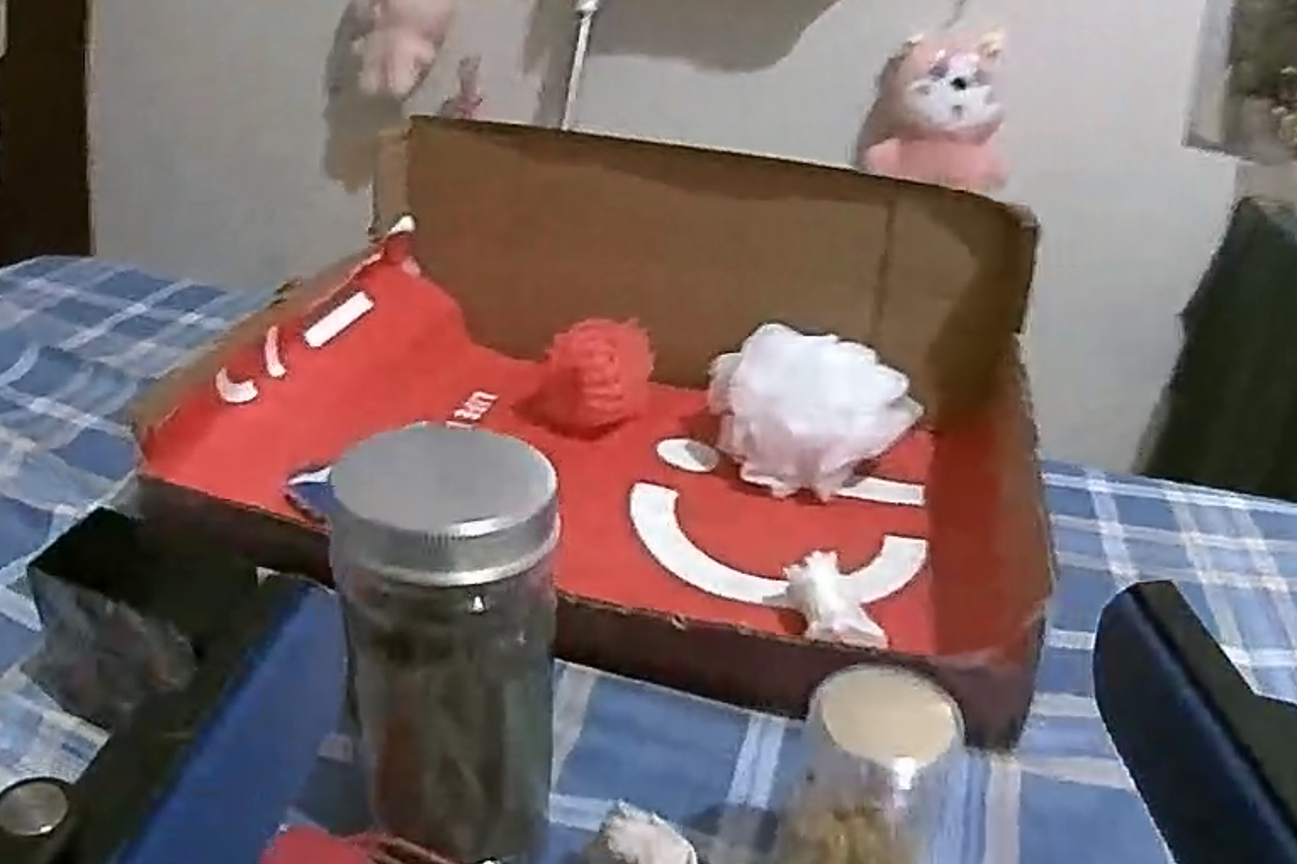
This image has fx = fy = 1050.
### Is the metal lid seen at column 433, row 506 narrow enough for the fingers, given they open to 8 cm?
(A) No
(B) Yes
B

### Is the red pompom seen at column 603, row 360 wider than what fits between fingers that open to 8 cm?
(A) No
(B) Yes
A

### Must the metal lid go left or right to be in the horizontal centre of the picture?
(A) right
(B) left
A

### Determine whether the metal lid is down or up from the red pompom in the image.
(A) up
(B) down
B

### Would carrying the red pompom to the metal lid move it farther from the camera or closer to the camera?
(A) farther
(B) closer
B

